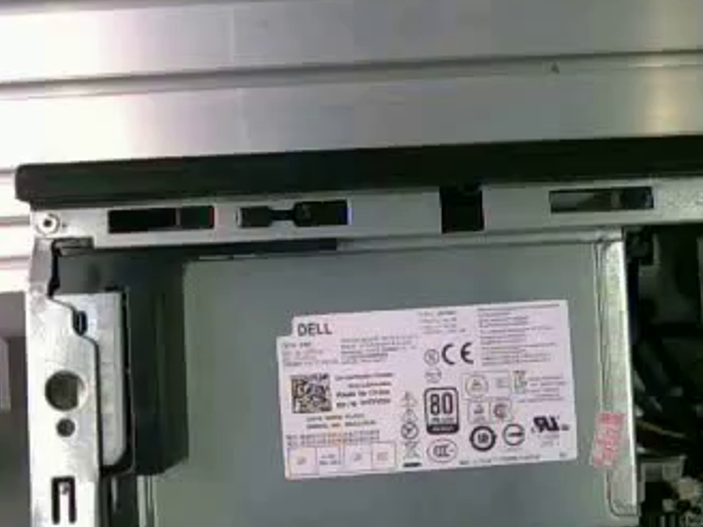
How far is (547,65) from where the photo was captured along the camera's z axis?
387 millimetres

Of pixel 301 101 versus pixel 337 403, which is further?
pixel 301 101

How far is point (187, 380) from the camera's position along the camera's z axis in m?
0.223

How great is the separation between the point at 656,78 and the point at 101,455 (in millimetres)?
299

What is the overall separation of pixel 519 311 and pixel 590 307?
0.019 meters

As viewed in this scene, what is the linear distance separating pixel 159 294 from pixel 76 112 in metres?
0.203

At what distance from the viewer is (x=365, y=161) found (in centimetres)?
21.4

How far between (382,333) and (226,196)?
5.3cm

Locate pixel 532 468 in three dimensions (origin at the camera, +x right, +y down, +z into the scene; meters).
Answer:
(0.048, 0.054, 0.220)

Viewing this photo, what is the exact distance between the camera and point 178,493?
0.221m

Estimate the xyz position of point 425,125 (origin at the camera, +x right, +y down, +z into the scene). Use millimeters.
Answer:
(34, -63, 386)

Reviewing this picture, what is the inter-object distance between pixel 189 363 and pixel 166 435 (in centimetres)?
2.0

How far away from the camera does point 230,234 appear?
0.215 m

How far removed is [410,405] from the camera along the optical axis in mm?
221

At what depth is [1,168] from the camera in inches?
15.30

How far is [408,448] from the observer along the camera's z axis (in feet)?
0.724

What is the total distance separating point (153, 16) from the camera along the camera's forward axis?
0.391m

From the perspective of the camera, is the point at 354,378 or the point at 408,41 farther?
the point at 408,41

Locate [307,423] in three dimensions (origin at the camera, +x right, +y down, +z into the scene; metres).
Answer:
(-0.011, 0.042, 0.222)

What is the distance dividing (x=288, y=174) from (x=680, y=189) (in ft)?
0.328

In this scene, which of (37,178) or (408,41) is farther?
(408,41)
